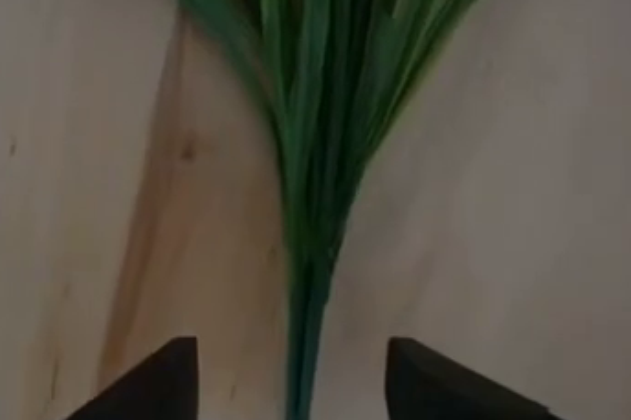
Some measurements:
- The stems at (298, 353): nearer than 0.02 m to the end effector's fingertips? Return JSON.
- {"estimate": false}
